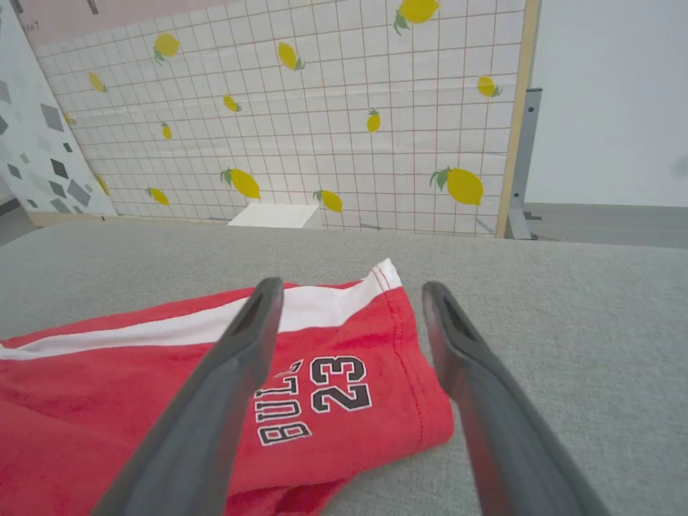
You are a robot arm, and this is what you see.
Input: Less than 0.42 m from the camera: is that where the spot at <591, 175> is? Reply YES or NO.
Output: NO.
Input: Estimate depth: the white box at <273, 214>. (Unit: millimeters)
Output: Roughly 935 mm.
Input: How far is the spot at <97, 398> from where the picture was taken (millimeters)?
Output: Roughly 202 mm.
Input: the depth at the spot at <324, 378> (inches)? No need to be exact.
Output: Roughly 8 in.
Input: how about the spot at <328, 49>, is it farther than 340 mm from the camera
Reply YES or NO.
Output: YES.
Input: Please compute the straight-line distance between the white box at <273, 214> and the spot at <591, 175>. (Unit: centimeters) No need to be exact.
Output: Roughly 79 cm.
